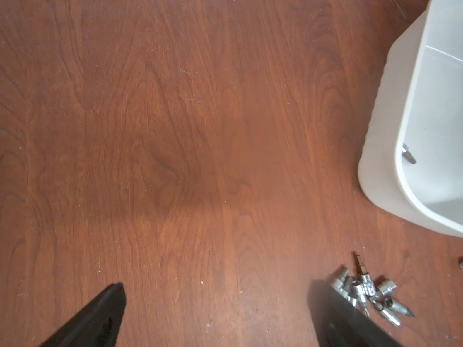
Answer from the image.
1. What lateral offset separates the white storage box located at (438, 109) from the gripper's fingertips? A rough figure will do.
Right 29 centimetres.
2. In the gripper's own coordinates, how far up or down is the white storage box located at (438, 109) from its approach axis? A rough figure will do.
Up 4 centimetres.
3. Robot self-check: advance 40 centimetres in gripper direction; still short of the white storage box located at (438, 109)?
No.
